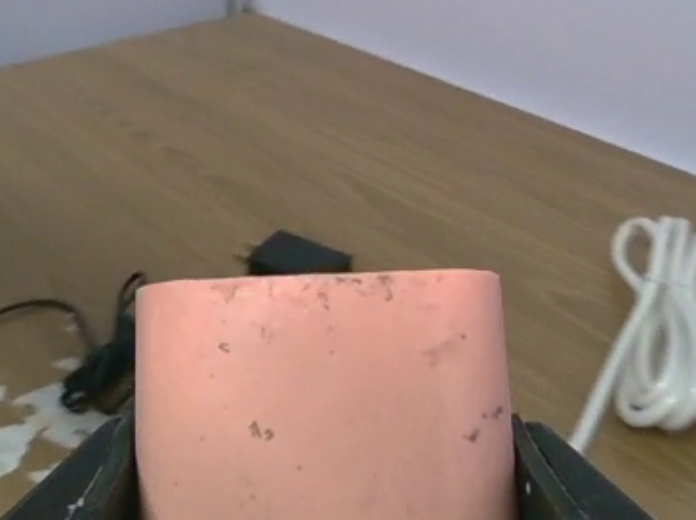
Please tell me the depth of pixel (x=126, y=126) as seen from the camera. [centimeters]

around 58.9 centimeters

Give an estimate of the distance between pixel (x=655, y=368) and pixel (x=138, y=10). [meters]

around 0.676 meters

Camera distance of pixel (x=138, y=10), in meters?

around 0.813 meters

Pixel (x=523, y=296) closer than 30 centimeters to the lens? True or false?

false

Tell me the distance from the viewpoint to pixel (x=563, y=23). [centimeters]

around 63.7 centimeters

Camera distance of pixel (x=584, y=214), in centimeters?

around 52.2 centimeters

